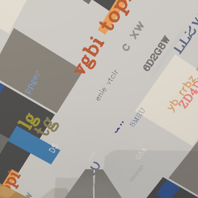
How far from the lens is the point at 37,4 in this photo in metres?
0.149

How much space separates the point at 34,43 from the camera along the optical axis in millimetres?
155

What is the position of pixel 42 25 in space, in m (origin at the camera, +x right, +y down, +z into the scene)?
(-0.031, -0.039, 0.152)

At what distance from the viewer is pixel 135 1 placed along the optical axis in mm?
150

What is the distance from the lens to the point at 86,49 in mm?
156

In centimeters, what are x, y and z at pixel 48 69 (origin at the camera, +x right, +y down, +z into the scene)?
(-2.8, -1.6, 15.9)

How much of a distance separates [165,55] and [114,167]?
0.245 ft

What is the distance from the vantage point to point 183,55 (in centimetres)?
15.8

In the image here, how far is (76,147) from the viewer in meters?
0.173

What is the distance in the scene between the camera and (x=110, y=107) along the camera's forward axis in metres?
0.166

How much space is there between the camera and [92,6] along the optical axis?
150 millimetres

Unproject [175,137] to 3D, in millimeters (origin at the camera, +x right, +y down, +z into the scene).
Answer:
(46, 23, 172)

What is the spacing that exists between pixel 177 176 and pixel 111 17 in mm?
106

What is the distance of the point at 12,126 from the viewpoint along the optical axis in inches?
6.64
